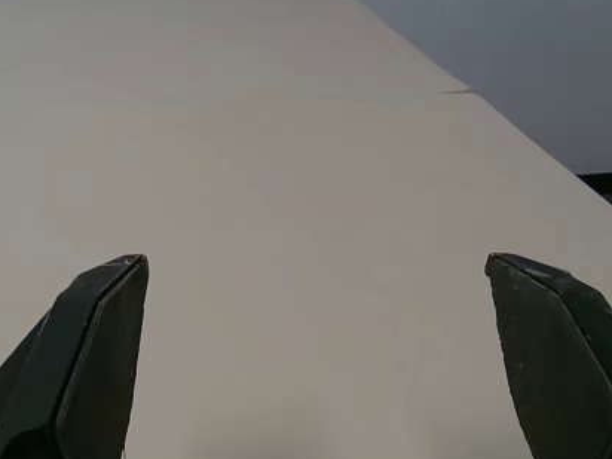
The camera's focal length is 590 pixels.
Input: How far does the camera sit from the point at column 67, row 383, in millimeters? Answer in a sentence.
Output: Seen from the camera, the point at column 67, row 383 lies at a depth of 78mm.
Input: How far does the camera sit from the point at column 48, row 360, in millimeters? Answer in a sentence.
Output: Seen from the camera, the point at column 48, row 360 lies at a depth of 80mm.
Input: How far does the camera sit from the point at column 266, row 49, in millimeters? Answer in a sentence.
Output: Seen from the camera, the point at column 266, row 49 lies at a depth of 532mm.
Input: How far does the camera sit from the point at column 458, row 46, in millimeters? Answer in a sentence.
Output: Seen from the camera, the point at column 458, row 46 lies at a depth of 1142mm.
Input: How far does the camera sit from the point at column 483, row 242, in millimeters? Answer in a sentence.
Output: Seen from the camera, the point at column 483, row 242 lies at a depth of 291mm.
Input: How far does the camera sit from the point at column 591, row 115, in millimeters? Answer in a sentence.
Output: Seen from the camera, the point at column 591, row 115 lies at a depth of 1359mm.
